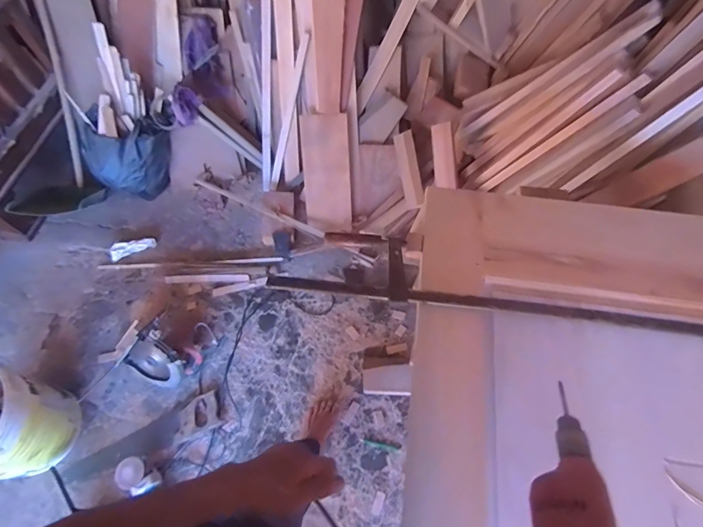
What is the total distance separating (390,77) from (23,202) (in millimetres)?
1520

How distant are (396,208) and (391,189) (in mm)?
78

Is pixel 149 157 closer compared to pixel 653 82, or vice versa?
pixel 653 82

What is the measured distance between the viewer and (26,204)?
60.34 inches

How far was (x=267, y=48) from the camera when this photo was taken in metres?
1.438

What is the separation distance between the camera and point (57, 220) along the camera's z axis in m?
1.615

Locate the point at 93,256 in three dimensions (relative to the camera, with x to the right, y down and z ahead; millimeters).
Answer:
(-1030, -30, 1558)

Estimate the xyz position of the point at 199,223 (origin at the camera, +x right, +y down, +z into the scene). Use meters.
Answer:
(-0.643, -0.169, 1.644)

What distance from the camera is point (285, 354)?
1.415 meters

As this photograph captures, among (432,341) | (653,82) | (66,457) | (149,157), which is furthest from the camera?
(149,157)

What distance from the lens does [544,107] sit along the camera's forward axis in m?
1.299

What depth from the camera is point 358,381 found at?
1.356 meters

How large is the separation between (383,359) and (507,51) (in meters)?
1.320

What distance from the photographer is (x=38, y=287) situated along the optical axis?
4.923 ft

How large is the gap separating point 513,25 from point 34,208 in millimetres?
2058

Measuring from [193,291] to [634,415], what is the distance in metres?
1.386

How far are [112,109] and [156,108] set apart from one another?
158mm

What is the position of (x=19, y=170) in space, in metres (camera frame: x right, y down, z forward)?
(-1.257, -0.353, 1.474)

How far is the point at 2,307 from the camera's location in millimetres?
1466

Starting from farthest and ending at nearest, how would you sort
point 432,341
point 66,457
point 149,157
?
point 149,157 > point 66,457 > point 432,341

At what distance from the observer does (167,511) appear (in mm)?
440

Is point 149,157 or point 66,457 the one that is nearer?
point 66,457

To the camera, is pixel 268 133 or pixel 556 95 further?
pixel 268 133
